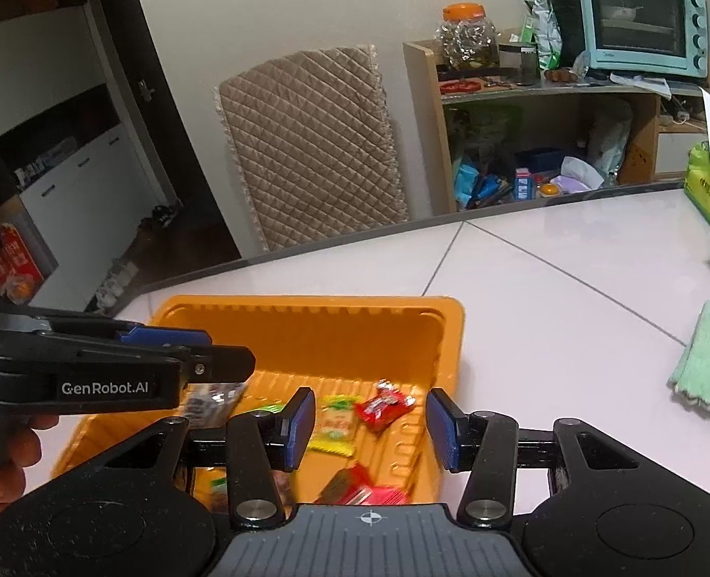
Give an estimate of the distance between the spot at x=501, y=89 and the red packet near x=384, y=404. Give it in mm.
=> 754 mm
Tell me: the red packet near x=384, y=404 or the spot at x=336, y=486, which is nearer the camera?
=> The spot at x=336, y=486
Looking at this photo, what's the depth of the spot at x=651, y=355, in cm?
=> 24.4 cm
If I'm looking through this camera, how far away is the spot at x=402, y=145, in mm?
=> 1209 mm
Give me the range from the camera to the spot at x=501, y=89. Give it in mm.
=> 728 mm
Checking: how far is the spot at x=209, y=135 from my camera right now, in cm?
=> 117.7 cm
